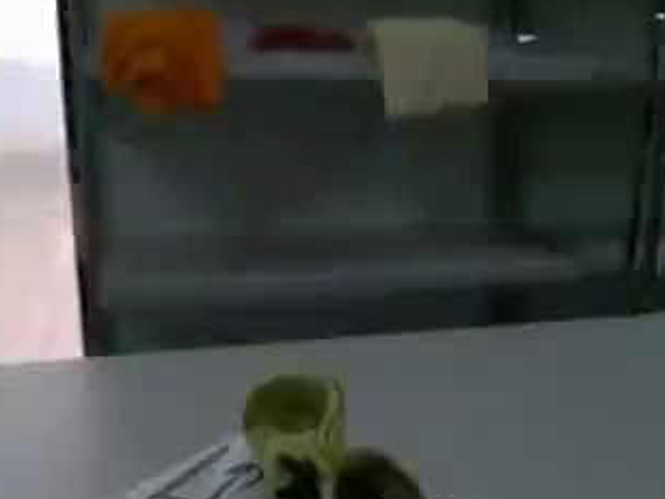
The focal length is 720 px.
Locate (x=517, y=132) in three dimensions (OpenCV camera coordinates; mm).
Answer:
(409, -256, 1654)

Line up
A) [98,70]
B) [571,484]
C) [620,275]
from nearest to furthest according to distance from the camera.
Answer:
[571,484] < [98,70] < [620,275]

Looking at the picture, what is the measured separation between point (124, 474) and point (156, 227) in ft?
3.731

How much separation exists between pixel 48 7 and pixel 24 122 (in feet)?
0.827

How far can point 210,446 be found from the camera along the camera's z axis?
45.6 cm

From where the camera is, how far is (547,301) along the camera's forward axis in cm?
156.9

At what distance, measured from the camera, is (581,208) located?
169.8 cm

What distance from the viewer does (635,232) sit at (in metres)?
1.306

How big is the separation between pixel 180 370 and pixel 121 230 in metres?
0.958

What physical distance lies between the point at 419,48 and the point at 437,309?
668 mm

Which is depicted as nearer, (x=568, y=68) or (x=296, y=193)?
(x=568, y=68)

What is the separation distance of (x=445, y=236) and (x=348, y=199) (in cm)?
23.4

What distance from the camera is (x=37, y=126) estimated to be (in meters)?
1.596

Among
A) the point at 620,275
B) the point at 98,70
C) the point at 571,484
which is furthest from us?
the point at 620,275

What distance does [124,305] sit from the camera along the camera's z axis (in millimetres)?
1149

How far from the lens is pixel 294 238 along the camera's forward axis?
1.508 meters

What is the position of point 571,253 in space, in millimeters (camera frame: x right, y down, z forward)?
(465, 12, 1437)

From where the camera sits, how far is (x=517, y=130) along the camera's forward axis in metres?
1.653

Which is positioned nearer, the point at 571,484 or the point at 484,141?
the point at 571,484

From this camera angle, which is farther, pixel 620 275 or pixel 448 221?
pixel 448 221

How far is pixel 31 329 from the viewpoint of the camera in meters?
1.672

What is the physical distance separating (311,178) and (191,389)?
107.0cm

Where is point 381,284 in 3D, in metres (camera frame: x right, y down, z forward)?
(0.083, 0.063, 1.262)
